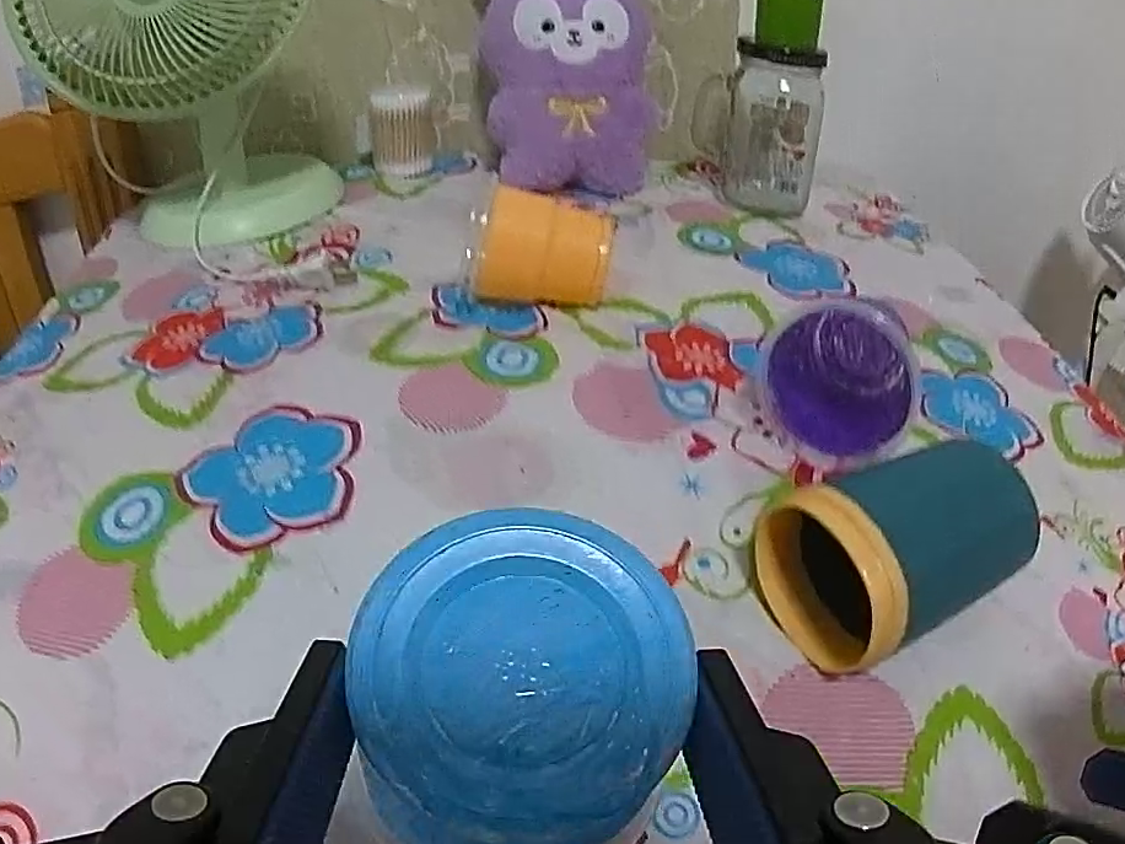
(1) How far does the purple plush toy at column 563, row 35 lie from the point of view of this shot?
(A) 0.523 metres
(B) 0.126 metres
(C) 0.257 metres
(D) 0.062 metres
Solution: A
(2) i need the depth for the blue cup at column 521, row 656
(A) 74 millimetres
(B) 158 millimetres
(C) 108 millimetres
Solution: C
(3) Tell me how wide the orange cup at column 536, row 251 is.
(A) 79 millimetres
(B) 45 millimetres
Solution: A
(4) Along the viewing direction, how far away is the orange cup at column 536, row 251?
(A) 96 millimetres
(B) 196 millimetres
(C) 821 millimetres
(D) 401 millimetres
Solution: D
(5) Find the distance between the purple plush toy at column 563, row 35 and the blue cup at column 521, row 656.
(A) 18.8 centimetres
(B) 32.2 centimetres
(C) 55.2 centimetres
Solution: C
